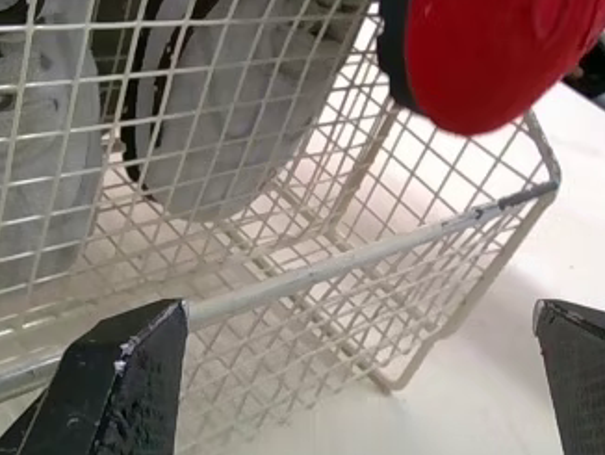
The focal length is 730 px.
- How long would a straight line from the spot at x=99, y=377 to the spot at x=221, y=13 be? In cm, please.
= 13.5
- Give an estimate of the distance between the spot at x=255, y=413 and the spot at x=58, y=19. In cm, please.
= 15.6
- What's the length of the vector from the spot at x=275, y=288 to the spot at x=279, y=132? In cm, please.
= 8.4
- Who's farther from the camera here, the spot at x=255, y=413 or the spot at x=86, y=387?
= spot at x=255, y=413
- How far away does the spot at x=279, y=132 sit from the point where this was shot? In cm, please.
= 23.0
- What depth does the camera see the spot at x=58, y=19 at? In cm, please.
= 14.9
